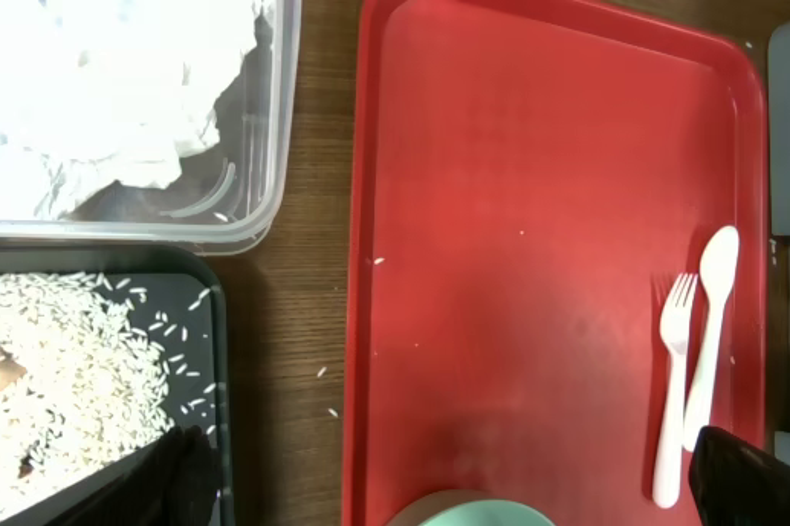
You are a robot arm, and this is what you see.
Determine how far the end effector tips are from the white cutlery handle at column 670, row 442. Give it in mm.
Right now, the white cutlery handle at column 670, row 442 is 287 millimeters from the gripper tips.
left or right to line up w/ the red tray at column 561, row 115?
In this image, the red tray at column 561, row 115 sits on the gripper's right.
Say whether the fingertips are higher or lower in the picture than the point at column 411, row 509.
The fingertips are higher in the picture.
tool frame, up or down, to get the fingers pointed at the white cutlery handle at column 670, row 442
In the gripper frame, the vertical direction toward the white cutlery handle at column 670, row 442 is down.
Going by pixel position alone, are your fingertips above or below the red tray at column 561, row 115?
The fingertips appear below the red tray at column 561, row 115 in the image.
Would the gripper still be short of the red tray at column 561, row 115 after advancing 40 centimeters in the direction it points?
No.
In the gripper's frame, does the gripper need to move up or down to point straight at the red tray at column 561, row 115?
For pointing at the red tray at column 561, row 115, the required vertical shift in the gripper frame is up.
